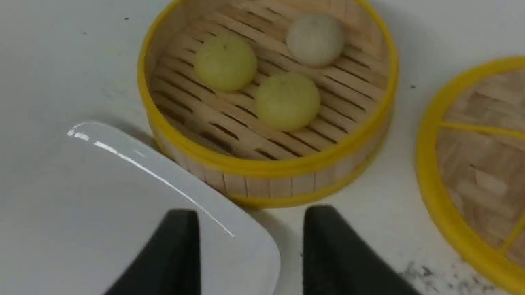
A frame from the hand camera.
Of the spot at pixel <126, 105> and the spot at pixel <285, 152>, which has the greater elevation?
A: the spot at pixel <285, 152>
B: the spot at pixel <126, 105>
A: the spot at pixel <285, 152>
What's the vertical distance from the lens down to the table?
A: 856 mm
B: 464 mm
B: 464 mm
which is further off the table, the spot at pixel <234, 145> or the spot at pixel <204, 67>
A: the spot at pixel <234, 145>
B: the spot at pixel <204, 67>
B: the spot at pixel <204, 67>
